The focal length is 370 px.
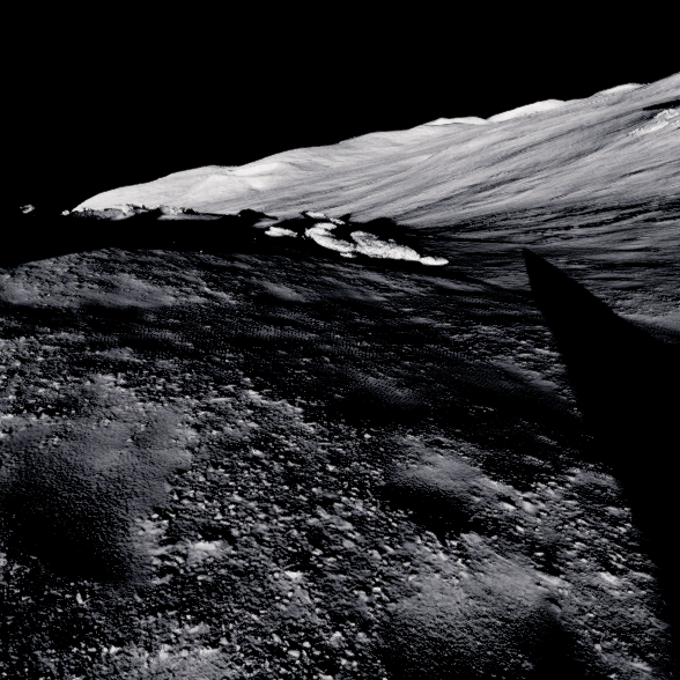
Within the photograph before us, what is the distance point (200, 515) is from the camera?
2.55 metres

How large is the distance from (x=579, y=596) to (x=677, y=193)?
23114 mm

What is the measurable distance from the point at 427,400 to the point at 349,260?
787cm

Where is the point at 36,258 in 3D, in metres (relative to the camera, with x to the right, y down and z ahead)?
(-6.15, -1.66, 7.44)

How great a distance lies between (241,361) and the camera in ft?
15.0

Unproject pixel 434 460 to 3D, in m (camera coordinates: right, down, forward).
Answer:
(0.80, 1.03, 3.16)

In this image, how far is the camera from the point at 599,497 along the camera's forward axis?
9.55 feet

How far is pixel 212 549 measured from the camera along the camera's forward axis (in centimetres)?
233

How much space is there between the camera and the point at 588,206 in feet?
66.9

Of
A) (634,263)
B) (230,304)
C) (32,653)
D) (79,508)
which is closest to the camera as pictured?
(32,653)

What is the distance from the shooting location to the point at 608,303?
7743mm

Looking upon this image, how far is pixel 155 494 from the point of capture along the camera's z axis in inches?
106

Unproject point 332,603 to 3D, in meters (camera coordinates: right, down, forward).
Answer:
(-0.04, 1.48, 2.10)

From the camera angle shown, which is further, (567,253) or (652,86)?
(652,86)

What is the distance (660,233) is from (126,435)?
17.5m

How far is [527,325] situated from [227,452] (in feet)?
18.2

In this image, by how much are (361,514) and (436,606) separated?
0.71 metres

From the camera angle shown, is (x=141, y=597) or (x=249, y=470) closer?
(x=141, y=597)

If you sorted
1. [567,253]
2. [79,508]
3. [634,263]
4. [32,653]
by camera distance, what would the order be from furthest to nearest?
[567,253]
[634,263]
[79,508]
[32,653]

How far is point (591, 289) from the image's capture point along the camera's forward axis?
338 inches

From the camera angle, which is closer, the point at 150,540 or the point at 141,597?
the point at 141,597

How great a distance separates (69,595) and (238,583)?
914mm

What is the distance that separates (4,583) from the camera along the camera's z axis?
2.08 m
